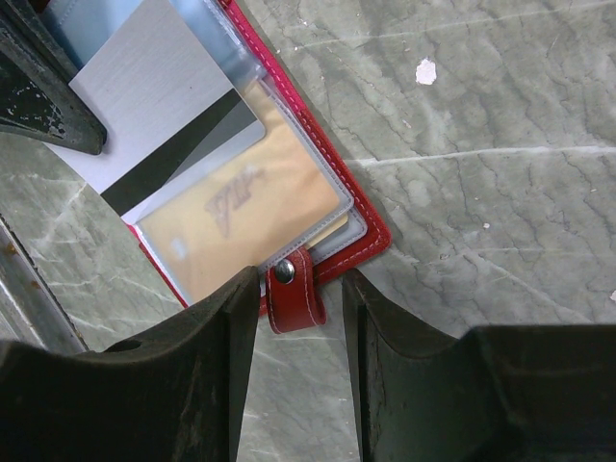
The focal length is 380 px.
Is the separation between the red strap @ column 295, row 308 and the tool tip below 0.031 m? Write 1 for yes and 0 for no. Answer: 1
